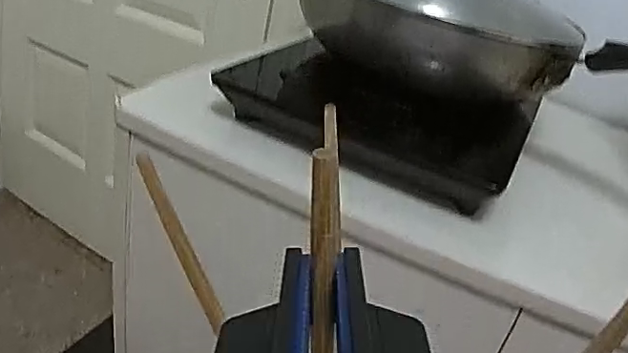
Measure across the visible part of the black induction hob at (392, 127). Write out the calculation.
Actual size ≈ 28.2 cm
Edges: (212, 79), (517, 161)
Size in the image = √((517 − 212)² + (161 − 79)²) = 316 px
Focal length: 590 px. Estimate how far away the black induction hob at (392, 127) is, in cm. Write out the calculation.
Distance = focal length × actual size ÷ size in the image = 590 × 28.2 ÷ 316 = 52.7 cm
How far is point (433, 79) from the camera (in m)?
0.53
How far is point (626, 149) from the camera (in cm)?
71.4
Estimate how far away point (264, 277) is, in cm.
50.6
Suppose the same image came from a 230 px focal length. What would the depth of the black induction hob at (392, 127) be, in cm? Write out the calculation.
Distance = focal length × actual size ÷ size in the image = 230 × 28.2 ÷ 316 = 20.5 cm
